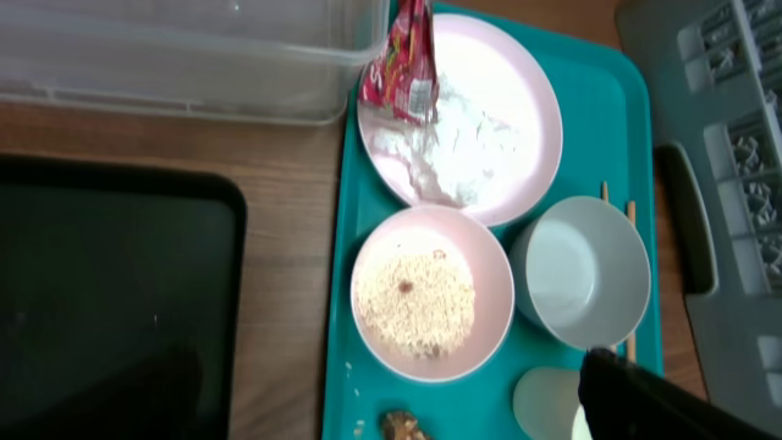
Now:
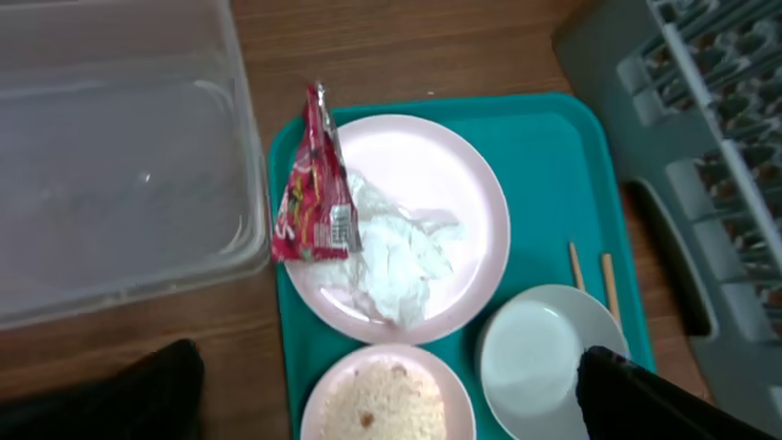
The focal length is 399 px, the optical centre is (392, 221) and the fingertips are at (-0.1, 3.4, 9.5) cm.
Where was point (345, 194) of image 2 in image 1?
[428, 71]
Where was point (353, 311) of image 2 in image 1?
[410, 184]
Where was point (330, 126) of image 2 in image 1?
[428, 6]
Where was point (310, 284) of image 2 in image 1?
[377, 145]
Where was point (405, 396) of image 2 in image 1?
[442, 275]
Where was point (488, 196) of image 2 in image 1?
[546, 115]
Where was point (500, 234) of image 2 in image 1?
[551, 151]
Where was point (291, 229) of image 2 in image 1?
[381, 78]
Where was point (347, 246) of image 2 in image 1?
[422, 116]
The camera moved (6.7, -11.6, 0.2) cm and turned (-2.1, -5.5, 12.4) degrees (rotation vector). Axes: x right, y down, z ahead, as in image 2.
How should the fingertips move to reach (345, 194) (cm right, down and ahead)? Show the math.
Match in image 1: (428, 71)
Lens distortion: small
With the camera's turn undone = (428, 71) rotated by (2.1, 5.5, -12.4) degrees = (432, 44)
Parallax in y = 44 − 194 = -150 px
Pixels from centre = 44 − 221 = -177 px
Depth = (focal length × move down − pixels from centre × move ahead) ÷ parallax = (399 × (-11.6) − (-177) × 0.2) ÷ (-150) = (-4628.4 − (-35.4)) ÷ (-150) = -4593 ÷ (-150) = 30.6 cm
Right of the camera = (x − centre x) × depth ÷ focal length = (345 − 392) × 30.6 ÷ 399 = -3.6 cm
Down from the camera = (y − centre y) × depth ÷ focal length = (194 − 221) × 30.6 ÷ 399 = -2.1 cm
From the fingertips = (right, down, depth) − fingertips = (-3.6, -2.1, 30.6) − (-0.1, 3.4, 9.5) = (-3.5, -5.5, 21.1) cm
Would closing now pinch that exact spot? no
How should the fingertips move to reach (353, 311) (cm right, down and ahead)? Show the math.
Match in image 1: (410, 184)
Lens distortion: small
With the camera's turn undone = (410, 184) rotated by (2.1, 5.5, -12.4) degrees = (438, 162)
Parallax in y = 162 − 311 = -149 px
Pixels from centre = 162 − 221 = -59 px
Depth = (focal length × move down − pixels from centre × move ahead) ÷ parallax = (399 × (-11.6) − (-59) × 0.2) ÷ (-149) = (-4628.4 − (-11.8)) ÷ (-149) = -4616.6 ÷ (-149) = 31.0 cm
Right of the camera = (x − centre x) × depth ÷ focal length = (353 − 392) × 31.0 ÷ 399 = -3.0 cm
Down from the camera = (y − centre y) × depth ÷ focal length = (311 − 221) × 31.0 ÷ 399 = 7.0 cm
From the fingertips = (right, down, depth) − fingertips = (-3.0, 7.0, 31.0) − (-0.1, 3.4, 9.5) = (-2.9, 3.6, 21.5) cm
Would closing now pinch that exact spot? no
